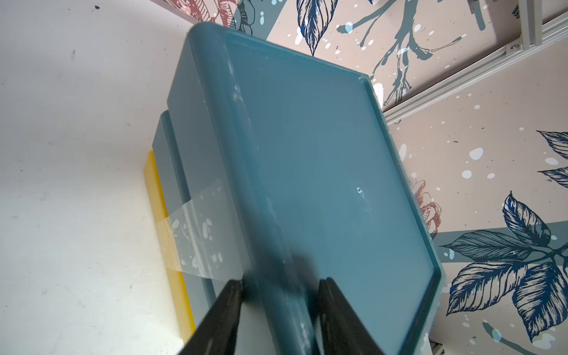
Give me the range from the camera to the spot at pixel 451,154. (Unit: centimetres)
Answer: Maybe 64.1 centimeters.
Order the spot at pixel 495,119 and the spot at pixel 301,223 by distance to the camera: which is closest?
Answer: The spot at pixel 301,223 is closer.
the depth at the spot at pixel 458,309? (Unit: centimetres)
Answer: I'd estimate 59.2 centimeters.
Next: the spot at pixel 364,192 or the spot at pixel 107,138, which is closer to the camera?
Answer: The spot at pixel 364,192 is nearer.
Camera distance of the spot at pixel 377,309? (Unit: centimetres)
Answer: 12.8 centimeters or so.
